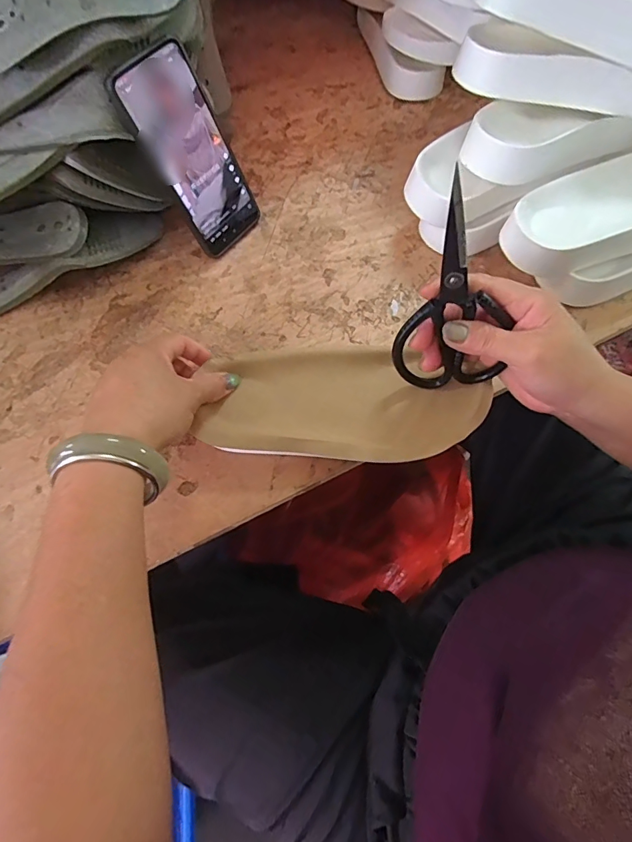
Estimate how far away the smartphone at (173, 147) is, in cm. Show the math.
Opposite edges: (137, 55), (233, 246)
Real size across the view ≈ 19.7 cm
Size in pixels = √((233 - 137)² + (246 - 55)²) = 214 px
Focal length ≈ 440 px
Depth = focal length × real size / size in pixels = 440 × 19.7 / 214 = 40.5 cm
